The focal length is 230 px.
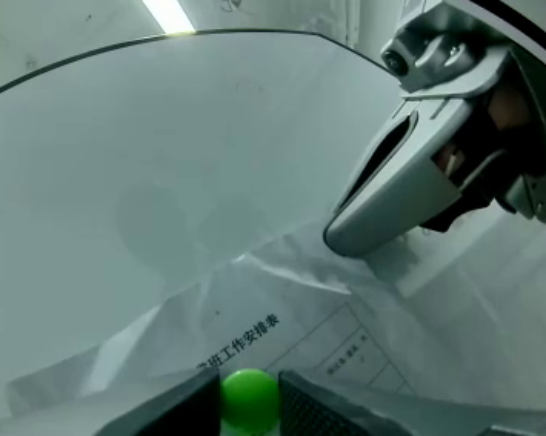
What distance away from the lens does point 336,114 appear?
0.895ft

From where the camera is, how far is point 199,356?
0.305 feet

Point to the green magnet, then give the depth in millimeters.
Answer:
(248, 402), 85 millimeters

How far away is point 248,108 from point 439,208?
0.655 feet

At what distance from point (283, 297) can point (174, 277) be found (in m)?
0.061

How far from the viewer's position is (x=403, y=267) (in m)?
0.155

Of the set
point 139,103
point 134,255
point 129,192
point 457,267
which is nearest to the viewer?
point 134,255

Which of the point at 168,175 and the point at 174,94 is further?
the point at 174,94

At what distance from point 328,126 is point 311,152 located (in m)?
0.061

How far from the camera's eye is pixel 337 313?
12.2 centimetres

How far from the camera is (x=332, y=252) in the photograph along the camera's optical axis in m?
0.144

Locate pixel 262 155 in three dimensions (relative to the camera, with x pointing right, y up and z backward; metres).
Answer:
(-0.008, 0.052, -0.192)

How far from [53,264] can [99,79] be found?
259mm

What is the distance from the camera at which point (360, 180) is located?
148 millimetres

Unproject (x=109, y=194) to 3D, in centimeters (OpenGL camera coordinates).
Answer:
(-11.0, 2.0, -13.8)

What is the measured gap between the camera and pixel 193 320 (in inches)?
4.06

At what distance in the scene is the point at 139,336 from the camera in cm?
9.1

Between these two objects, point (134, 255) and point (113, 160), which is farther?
point (113, 160)
